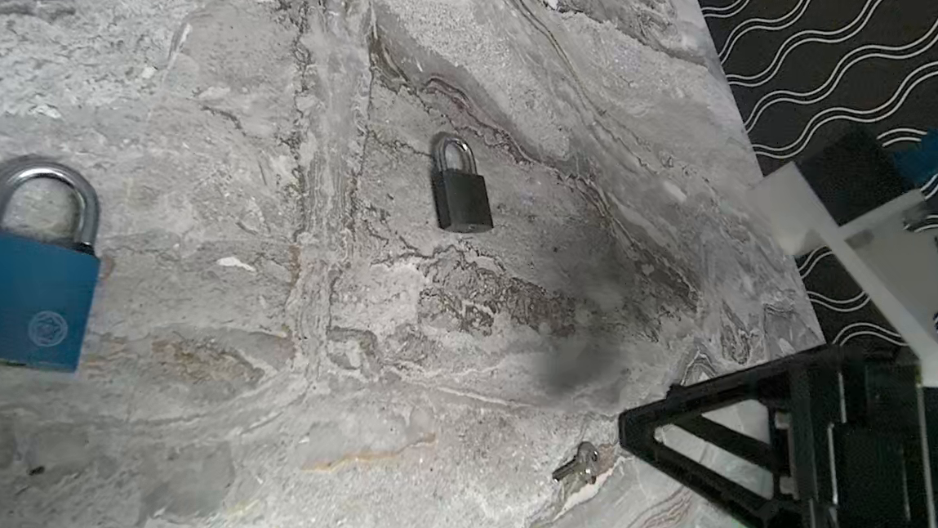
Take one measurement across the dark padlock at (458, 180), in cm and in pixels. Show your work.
True size: about 5.3 cm
Edges: (450, 134), (467, 232)
Size in pixels = sqrt((467 - 450)^2 + (232 - 134)^2) = 99 px
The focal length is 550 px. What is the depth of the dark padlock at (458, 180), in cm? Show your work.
Depth = focal length * true size / size in pixels = 550 * 5.3 / 99 = 29.4 cm
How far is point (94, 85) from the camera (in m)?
0.203
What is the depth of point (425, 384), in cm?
25.5
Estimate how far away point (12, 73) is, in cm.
18.8
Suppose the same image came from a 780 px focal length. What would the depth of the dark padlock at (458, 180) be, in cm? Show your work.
Depth = focal length * true size / size in pixels = 780 * 5.3 / 99 = 41.8 cm
